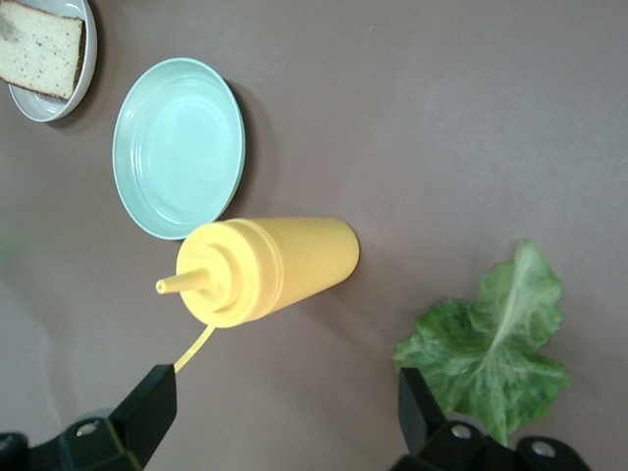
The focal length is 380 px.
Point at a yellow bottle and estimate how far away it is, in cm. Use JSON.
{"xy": [242, 269], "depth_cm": 20.8}
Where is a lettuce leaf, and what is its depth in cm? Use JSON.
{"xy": [474, 350], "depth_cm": 29.7}
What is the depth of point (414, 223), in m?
0.327
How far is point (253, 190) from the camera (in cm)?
40.2
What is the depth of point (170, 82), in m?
0.432
